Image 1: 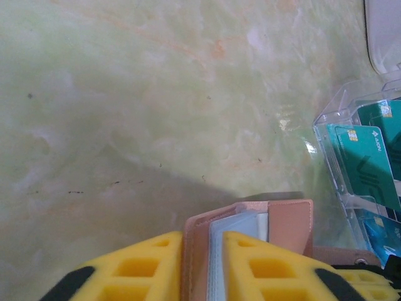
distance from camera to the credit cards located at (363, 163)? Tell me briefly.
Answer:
About 222 millimeters.
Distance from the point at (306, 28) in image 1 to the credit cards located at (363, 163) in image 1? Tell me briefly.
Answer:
About 139 millimeters apart.
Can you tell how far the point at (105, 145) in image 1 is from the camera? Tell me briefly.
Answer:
Roughly 108 millimeters.
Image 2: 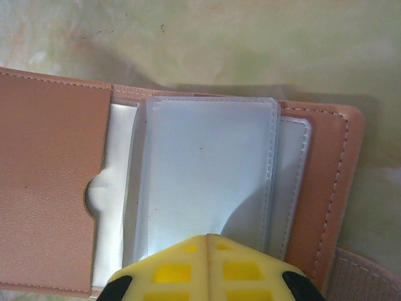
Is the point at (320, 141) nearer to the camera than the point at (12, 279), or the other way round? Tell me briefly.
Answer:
the point at (320, 141)
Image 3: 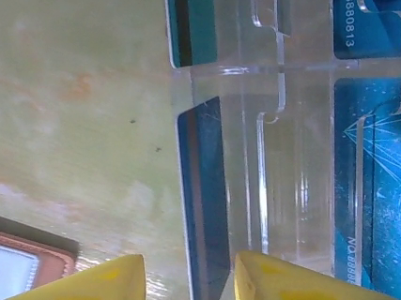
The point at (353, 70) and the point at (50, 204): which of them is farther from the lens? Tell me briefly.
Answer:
The point at (50, 204) sits farther back.
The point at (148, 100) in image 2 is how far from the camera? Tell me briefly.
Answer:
Roughly 105 millimeters from the viewpoint.
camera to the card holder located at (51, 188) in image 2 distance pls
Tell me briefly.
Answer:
The camera is 111 millimeters from the card holder located at (51, 188) in image 2.
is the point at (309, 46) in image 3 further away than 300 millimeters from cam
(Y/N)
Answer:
N
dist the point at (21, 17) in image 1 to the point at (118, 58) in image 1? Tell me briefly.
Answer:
Best guess: 38 millimeters.
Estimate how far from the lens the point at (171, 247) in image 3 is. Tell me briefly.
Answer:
Approximately 178 millimeters.
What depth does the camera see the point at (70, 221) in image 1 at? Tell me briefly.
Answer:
It's roughly 97 millimeters from the lens.
